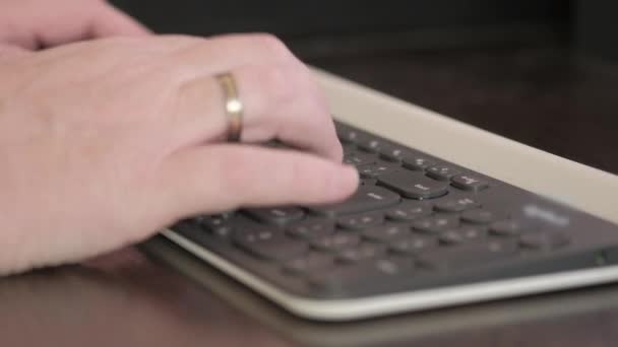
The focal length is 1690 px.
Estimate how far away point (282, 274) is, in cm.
46.4
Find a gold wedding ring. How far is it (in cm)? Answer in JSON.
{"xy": [232, 107], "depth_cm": 51.4}
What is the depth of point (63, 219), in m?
0.495
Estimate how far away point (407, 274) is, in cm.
45.6
